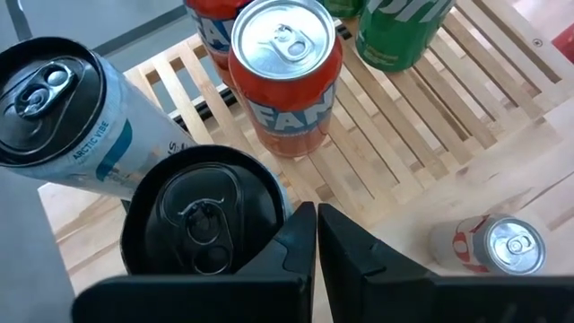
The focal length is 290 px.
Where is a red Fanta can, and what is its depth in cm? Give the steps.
Location: (285, 55)
Endpoints: (233, 78), (335, 78)
Apparent size = 335 - 233 = 102 px
Real size ≈ 5.5 cm
Depth = focal length × real size / apparent size = 290 × 5.5 / 102 = 15.6 cm
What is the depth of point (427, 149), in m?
0.256
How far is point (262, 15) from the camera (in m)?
0.154
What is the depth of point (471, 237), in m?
0.295
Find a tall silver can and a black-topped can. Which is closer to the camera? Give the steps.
Tall silver can: pixel (485, 245), depth ≈ 27.7 cm
Black-topped can: pixel (88, 135), depth ≈ 10.6 cm
Depths: 10.6 < 27.7
Closer to the camera: black-topped can
